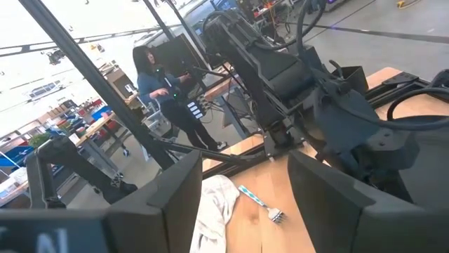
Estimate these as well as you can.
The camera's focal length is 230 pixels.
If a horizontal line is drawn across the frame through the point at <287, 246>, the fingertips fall above it.
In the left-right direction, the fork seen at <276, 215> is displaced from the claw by 10.5 centimeters to the right.
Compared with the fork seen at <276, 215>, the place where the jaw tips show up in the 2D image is higher.
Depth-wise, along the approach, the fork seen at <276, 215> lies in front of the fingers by 31.0 centimeters.
